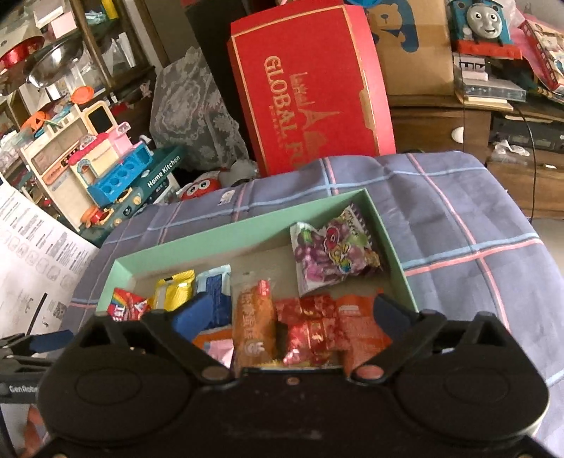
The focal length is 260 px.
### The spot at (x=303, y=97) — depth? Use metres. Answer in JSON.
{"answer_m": 0.528}

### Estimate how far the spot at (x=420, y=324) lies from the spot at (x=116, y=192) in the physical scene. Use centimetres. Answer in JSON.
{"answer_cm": 96.4}

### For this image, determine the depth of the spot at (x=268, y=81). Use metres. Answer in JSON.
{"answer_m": 0.526}

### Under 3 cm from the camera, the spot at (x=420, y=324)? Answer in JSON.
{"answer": false}

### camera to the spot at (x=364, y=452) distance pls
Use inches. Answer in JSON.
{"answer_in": 1.3}

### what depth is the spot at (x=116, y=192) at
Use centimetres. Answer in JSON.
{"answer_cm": 76.1}

